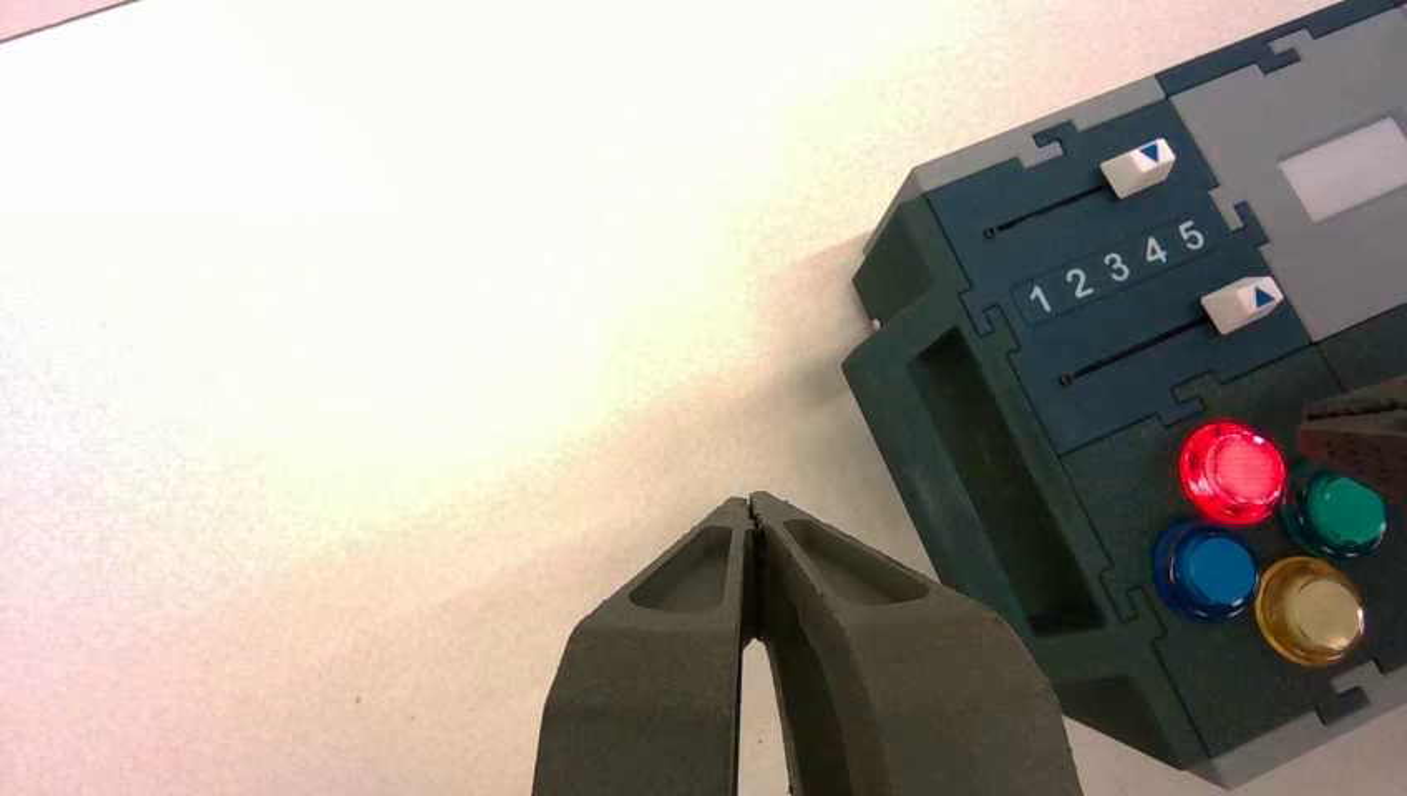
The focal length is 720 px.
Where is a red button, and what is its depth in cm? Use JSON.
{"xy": [1230, 471], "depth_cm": 22.3}
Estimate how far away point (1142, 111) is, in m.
0.254
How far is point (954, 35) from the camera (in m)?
0.357
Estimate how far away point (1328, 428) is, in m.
0.190
